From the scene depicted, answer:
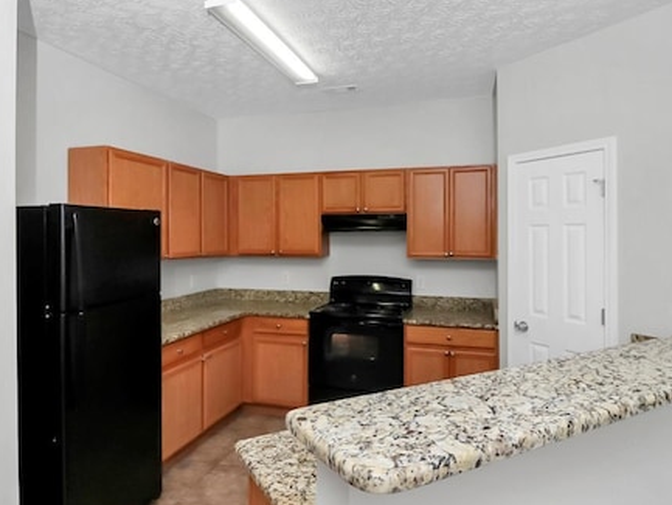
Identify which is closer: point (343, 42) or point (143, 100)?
point (343, 42)

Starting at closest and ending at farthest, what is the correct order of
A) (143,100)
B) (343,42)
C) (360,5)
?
(360,5) → (343,42) → (143,100)

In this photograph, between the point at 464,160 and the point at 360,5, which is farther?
the point at 464,160

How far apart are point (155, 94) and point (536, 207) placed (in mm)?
3088

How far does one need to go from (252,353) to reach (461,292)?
1.96 metres

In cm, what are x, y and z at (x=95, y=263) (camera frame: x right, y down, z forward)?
(-117, 5, 201)

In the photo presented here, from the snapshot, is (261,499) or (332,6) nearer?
(261,499)

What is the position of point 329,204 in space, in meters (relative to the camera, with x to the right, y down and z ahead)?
(-0.06, -0.45, 3.88)

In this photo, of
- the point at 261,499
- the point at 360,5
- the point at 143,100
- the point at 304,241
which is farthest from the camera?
the point at 304,241

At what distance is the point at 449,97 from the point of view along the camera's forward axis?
12.2ft

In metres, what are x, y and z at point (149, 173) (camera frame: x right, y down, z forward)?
(-1.34, -0.57, 2.96)

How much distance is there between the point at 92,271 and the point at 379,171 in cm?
249

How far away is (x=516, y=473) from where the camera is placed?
0.85m

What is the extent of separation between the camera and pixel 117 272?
2.16 m

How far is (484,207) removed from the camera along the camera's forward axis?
3.49 meters

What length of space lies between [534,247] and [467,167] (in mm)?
1034

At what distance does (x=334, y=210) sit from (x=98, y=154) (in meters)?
1.97

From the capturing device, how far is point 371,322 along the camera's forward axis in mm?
3415

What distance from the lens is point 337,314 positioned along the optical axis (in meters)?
3.51

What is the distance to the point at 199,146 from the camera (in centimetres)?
409

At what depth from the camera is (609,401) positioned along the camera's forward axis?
0.80m

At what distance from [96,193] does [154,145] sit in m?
1.01

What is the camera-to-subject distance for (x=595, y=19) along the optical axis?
7.37 ft
